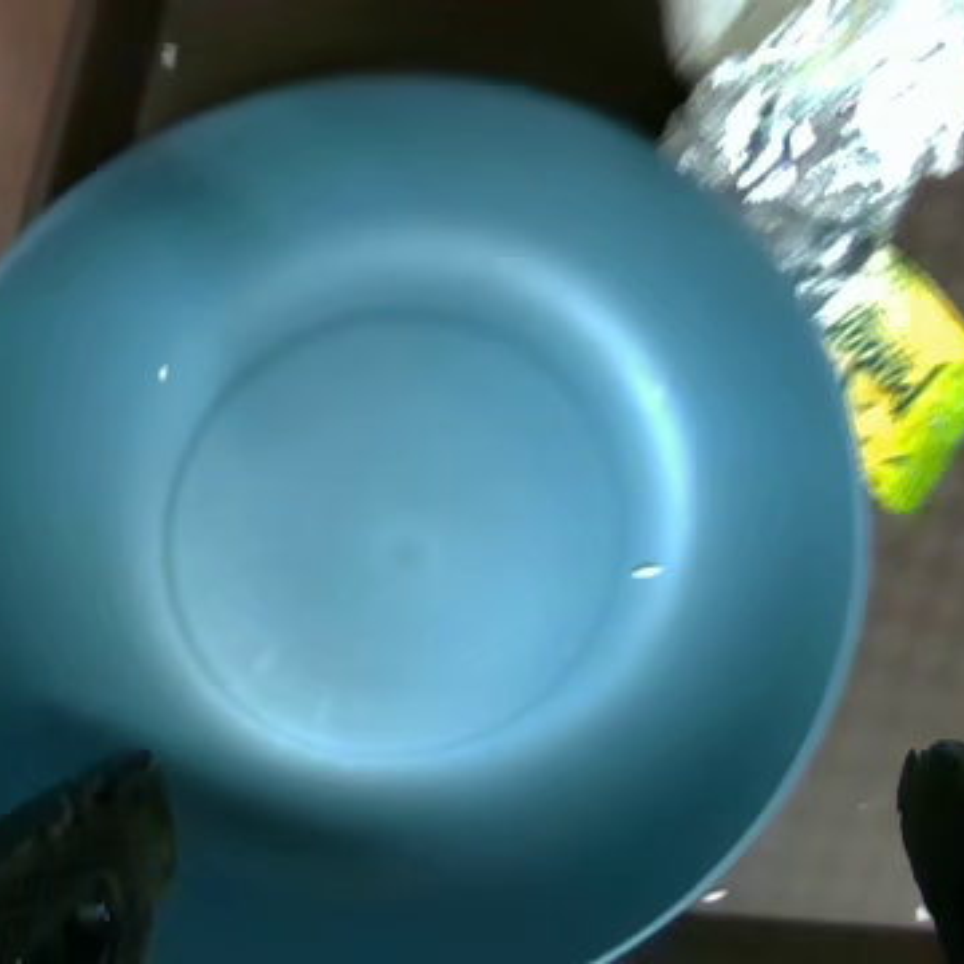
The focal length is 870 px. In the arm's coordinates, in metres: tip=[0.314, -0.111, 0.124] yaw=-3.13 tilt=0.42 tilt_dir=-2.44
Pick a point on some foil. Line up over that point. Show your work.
Foil: at (826, 119)
Going straight down, the gripper lands at: (358, 521)
Error right in the picture ≈ 0.100 m
Error up in the picture ≈ 0.095 m
Picture right, in the arm's axes = (cos(yaw), sin(yaw)) = (cos(-3.13), sin(-3.13)) = (-1.000, -0.012)
Picture up, in the arm's axes = (-sin(yaw), cos(yaw)) = (0.012, -1.000)
Move = error right × picture right + error up × picture up = 0.100 × (-1.000, -0.012) + 0.095 × (0.012, -1.000) = (-0.099, -0.096) m
Goal = tip + move = (0.314, -0.111) + (-0.099, -0.096) = (0.215, -0.207) m
Distance to move = √((-0.099)² + (-0.096)²) = 0.138 m
Lined up already (within 0.02 m)? 0.138 ≥ 0.02, so no
